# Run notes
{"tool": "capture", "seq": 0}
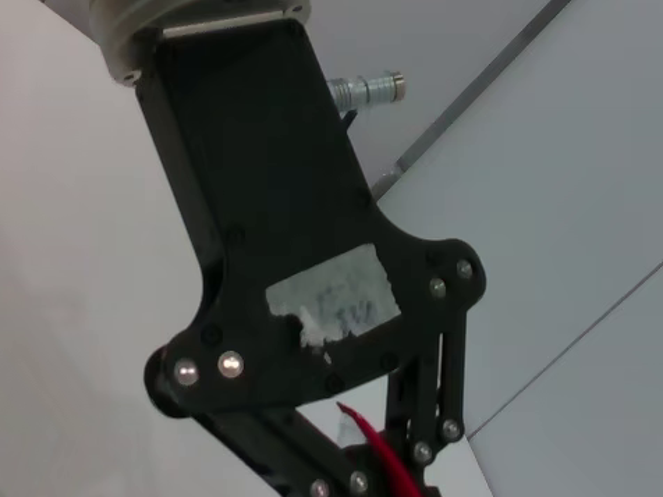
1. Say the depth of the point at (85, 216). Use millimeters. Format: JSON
{"result_mm": 421}
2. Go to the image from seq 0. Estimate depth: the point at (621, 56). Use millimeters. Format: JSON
{"result_mm": 742}
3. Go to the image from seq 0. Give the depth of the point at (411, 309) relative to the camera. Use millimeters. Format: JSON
{"result_mm": 150}
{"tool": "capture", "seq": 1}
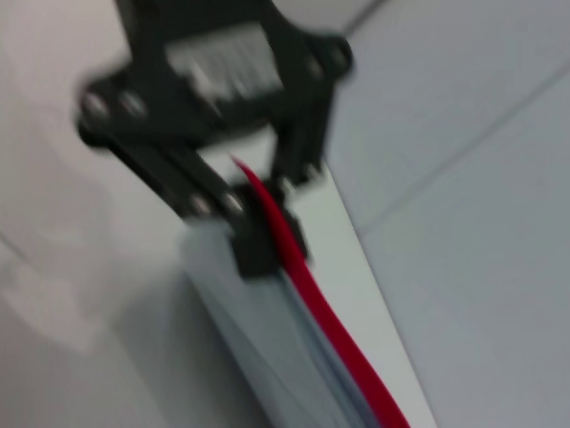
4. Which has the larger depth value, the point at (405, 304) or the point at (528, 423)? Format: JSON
{"result": "point at (405, 304)"}
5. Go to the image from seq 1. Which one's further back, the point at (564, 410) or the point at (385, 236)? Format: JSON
{"result": "point at (385, 236)"}
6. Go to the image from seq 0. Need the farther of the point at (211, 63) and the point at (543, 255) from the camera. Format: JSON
{"result": "point at (543, 255)"}
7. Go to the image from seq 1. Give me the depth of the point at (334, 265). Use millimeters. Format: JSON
{"result_mm": 585}
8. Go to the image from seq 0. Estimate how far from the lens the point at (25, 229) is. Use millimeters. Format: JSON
{"result_mm": 375}
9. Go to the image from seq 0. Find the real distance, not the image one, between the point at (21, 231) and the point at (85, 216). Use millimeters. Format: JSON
{"result_mm": 52}
